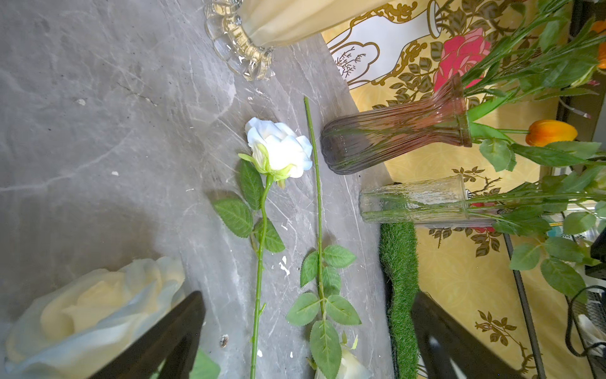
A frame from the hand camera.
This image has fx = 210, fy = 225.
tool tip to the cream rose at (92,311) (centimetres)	11.1
